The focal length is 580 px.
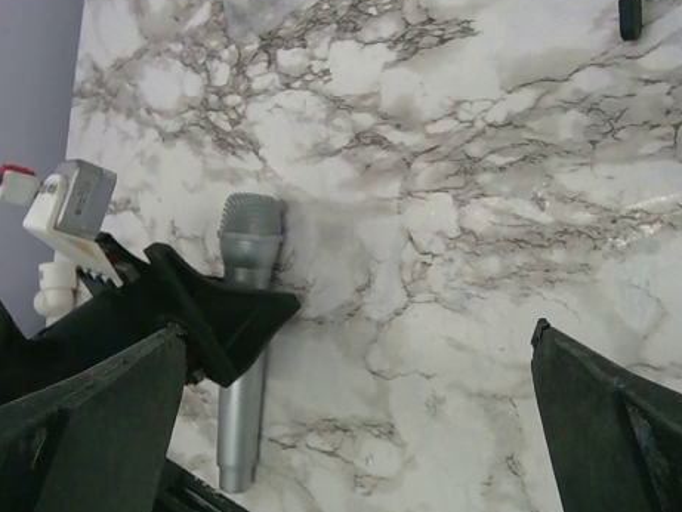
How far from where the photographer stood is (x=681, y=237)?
276 millimetres

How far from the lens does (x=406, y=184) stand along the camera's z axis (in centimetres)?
38.9

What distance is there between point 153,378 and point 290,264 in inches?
12.91

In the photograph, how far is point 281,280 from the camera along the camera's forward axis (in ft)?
1.52

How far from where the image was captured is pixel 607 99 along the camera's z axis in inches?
11.96

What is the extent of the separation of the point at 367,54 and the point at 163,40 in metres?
0.28

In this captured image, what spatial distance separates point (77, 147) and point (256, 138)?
325 mm

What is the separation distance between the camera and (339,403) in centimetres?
41.8

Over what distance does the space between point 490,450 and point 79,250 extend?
0.889 ft

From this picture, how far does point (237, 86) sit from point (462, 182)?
24.7cm

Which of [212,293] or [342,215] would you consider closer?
[212,293]

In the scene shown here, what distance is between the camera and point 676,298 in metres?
0.28

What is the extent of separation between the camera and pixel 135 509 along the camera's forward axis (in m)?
0.12

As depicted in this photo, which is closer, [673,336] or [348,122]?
[673,336]

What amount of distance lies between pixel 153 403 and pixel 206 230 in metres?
0.41

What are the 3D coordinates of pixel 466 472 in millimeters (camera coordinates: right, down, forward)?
(77, 133, 348)

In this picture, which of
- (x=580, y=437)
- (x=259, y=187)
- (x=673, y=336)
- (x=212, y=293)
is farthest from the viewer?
(x=259, y=187)

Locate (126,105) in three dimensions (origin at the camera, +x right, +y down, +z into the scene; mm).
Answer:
(-228, -160, 637)

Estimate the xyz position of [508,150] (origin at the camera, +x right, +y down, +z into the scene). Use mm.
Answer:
(100, -63, 341)

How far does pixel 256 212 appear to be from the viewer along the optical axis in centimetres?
43.1

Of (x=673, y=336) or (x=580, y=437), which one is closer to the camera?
(x=580, y=437)

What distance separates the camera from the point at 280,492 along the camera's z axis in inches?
17.85

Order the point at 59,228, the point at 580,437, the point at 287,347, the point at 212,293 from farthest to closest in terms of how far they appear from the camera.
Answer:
1. the point at 287,347
2. the point at 212,293
3. the point at 59,228
4. the point at 580,437
